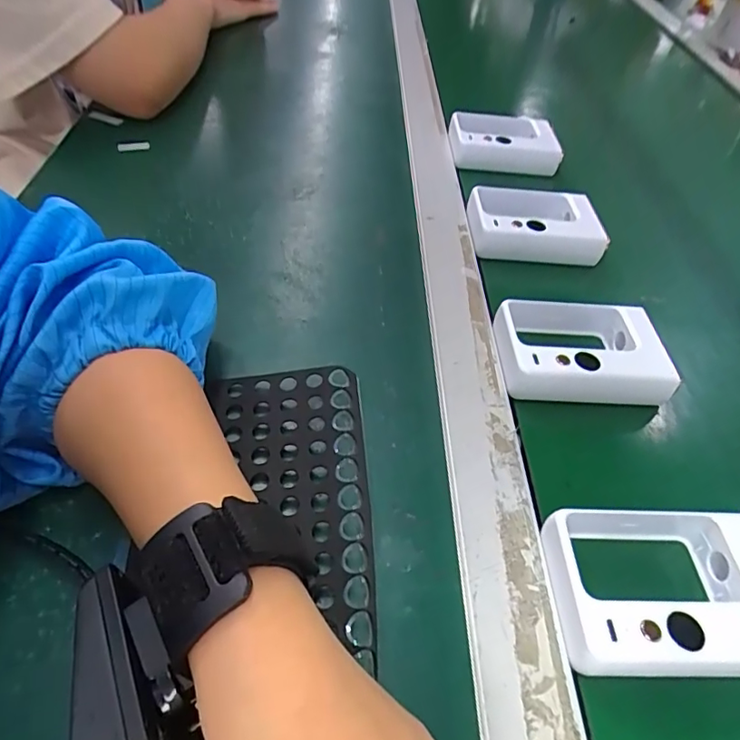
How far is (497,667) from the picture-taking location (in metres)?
0.211

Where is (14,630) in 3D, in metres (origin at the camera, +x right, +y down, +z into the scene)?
(-0.136, 0.100, 0.201)

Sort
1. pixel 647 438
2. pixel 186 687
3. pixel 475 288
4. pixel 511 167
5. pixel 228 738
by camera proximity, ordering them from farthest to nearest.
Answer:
pixel 511 167
pixel 475 288
pixel 647 438
pixel 186 687
pixel 228 738

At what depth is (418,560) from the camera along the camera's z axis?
238 mm

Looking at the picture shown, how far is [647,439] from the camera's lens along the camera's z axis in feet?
1.011

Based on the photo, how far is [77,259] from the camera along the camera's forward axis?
0.682 feet

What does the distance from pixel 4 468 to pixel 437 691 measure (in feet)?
0.647

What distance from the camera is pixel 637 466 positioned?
0.302 metres

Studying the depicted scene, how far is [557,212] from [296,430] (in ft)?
0.936

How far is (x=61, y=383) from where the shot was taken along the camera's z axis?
0.203 meters

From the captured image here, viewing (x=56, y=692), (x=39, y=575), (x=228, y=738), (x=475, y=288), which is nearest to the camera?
(x=228, y=738)

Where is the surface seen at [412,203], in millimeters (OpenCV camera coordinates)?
(34, -133, 417)

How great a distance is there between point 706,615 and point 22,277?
29.7 cm

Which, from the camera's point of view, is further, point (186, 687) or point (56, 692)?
point (56, 692)

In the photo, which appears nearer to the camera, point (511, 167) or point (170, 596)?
point (170, 596)

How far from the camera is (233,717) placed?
13.2 centimetres

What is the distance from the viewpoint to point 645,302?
1.226 feet

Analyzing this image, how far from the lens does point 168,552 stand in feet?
0.503

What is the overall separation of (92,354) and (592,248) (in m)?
0.331

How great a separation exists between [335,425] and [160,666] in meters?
0.131

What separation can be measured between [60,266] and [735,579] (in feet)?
1.017

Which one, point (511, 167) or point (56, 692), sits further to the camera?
point (511, 167)

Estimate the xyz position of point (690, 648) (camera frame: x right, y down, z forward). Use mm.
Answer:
(124, 108, 203)
